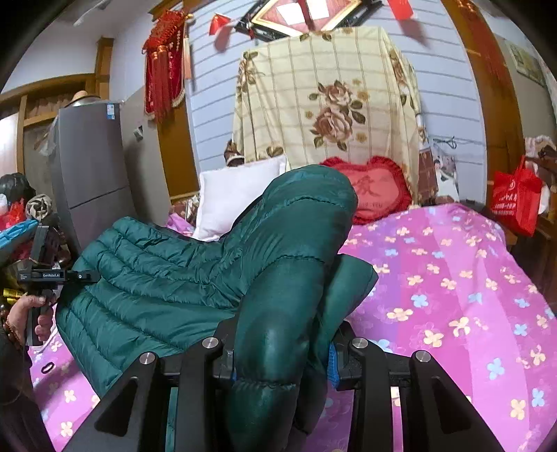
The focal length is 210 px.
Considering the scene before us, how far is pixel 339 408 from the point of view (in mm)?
193

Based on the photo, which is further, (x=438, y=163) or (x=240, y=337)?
(x=438, y=163)

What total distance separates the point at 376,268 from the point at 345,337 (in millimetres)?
426

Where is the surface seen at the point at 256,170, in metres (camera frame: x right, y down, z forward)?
(-0.107, -0.338, 0.905)

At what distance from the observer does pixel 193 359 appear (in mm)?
65

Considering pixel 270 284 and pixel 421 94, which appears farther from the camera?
pixel 421 94

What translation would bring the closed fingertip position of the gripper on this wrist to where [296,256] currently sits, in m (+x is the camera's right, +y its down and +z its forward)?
(0.006, -0.032, -0.038)

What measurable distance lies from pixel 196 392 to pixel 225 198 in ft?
2.842

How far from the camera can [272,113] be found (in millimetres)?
894

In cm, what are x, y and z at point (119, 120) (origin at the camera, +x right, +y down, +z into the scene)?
(-118.4, -93.3, 103.2)

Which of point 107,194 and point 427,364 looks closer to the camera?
point 427,364

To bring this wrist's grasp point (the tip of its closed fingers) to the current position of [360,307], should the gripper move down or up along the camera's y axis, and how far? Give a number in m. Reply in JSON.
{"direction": "down", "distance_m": 0.072}

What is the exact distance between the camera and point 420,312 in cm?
30.6

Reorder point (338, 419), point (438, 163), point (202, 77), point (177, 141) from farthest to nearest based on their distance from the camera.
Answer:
point (177, 141), point (202, 77), point (438, 163), point (338, 419)

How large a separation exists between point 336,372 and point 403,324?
0.982 ft

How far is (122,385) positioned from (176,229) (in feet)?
3.508

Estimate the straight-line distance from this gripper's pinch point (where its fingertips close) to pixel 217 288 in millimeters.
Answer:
79

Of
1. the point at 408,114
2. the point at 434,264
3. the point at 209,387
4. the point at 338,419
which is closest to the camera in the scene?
the point at 209,387

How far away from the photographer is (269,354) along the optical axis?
6.6 centimetres

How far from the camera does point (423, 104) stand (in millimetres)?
704

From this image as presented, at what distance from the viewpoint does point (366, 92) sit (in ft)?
2.349

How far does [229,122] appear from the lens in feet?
3.657

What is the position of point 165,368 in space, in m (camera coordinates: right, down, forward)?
(-0.043, 0.045, 0.063)

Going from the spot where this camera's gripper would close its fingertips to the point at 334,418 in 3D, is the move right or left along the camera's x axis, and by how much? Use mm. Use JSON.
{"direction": "right", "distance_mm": 60}

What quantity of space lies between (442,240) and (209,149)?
134.0 cm

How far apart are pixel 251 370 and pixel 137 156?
6.789 feet

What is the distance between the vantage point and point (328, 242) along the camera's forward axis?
0.098 metres
